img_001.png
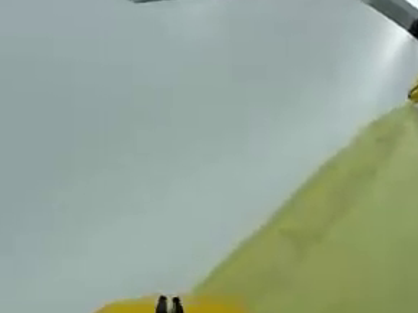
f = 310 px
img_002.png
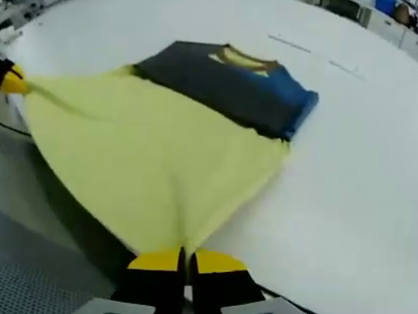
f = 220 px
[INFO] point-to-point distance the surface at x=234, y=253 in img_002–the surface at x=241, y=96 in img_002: 0.23 meters
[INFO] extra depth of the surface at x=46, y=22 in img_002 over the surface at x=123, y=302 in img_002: 0.74 meters
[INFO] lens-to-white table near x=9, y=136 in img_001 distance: 0.17 meters
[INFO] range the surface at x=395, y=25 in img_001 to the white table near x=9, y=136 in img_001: 0.91 meters
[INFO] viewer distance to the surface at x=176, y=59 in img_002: 0.40 meters
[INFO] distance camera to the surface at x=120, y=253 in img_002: 0.21 meters
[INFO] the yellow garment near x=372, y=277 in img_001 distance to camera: 0.16 meters
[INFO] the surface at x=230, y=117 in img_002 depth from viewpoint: 0.30 meters
